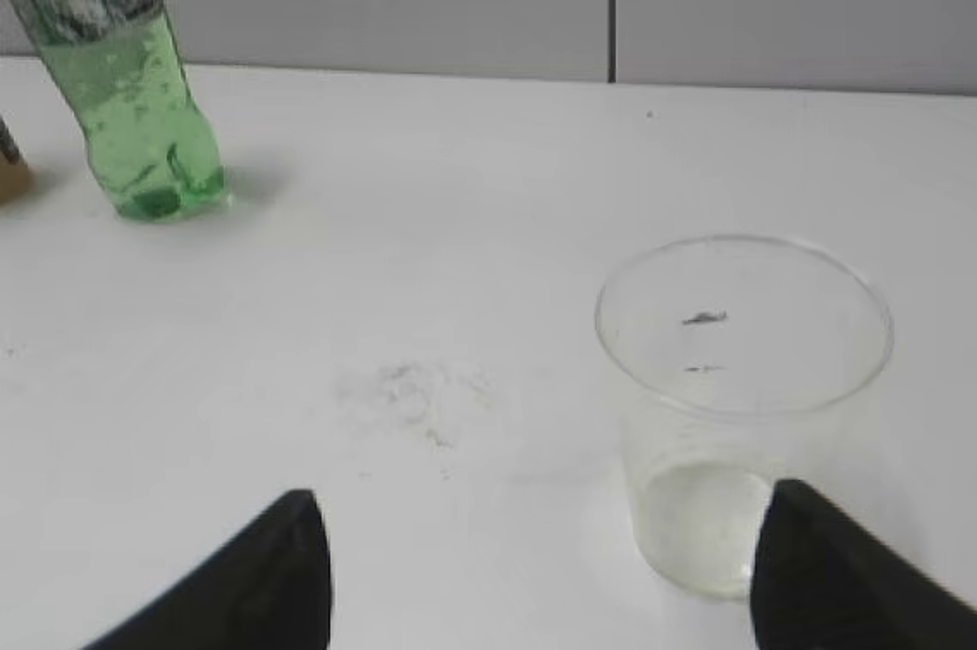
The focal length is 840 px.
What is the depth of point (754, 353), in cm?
27.3
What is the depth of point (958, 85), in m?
0.485
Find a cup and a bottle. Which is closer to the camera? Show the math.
Cup: at (747, 343), depth ≈ 27.0 cm
Bottle: at (109, 52), depth ≈ 37.4 cm
Compare the depths: 27.0 < 37.4
Answer: cup
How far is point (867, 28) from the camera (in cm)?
47.2
